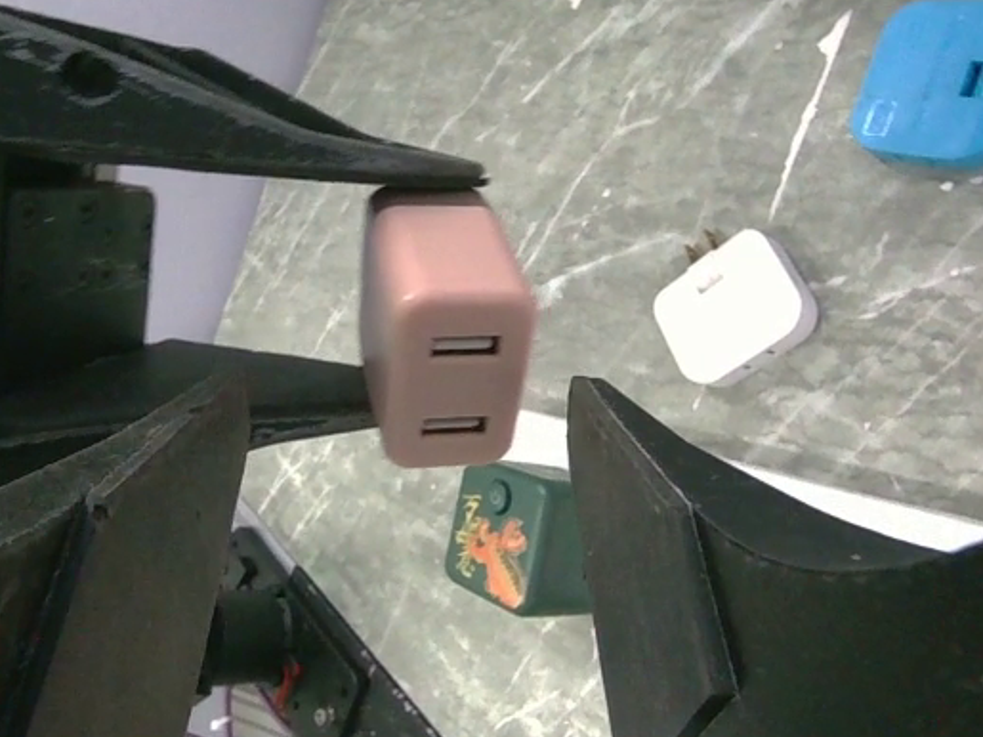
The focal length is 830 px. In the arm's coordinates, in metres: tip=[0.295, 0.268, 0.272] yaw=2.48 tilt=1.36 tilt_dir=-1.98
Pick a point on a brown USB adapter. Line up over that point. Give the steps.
Brown USB adapter: pixel (451, 306)
Going straight down, the gripper lands at: (408, 392)
Gap right in the image: about 0.016 m
Gap up in the image: about 0.011 m
Image right, in the arm's axes = (cos(yaw), sin(yaw)) = (cos(2.48), sin(2.48)) = (-0.789, 0.614)
Image up, in the arm's axes = (-sin(yaw), cos(yaw)) = (-0.614, -0.789)
Move = gap right * image right + gap up * image up = 0.016 * (-0.789, 0.614) + 0.011 * (-0.614, -0.789) = (-0.019, 0.001) m
New position = tip + move = (0.295, 0.268) + (-0.019, 0.001) = (0.276, 0.269) m
Distance to move = sqrt((-0.019)^2 + 0.001^2) = 0.019 m
Lined up to begin with (within 0.02 m)? 0.019 < 0.02, so yes
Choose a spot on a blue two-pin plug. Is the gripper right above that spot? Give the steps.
Blue two-pin plug: pixel (951, 73)
Going straight down, the gripper lands at: (408, 392)
Gap right in the image: about 0.041 m
Gap up in the image: about 0.159 m
Image right, in the arm's axes = (cos(yaw), sin(yaw)) = (cos(2.48), sin(2.48)) = (-0.789, 0.614)
Image up, in the arm's axes = (-sin(yaw), cos(yaw)) = (-0.614, -0.789)
Move = gap right * image right + gap up * image up = 0.041 * (-0.789, 0.614) + 0.159 * (-0.614, -0.789) = (-0.130, -0.100) m
New position = tip + move = (0.295, 0.268) + (-0.130, -0.100) = (0.165, 0.168) m
Distance to move = sqrt((-0.130)^2 + (-0.100)^2) = 0.164 m
Lined up (within 0.02 m)? 0.164 >= 0.02, so no
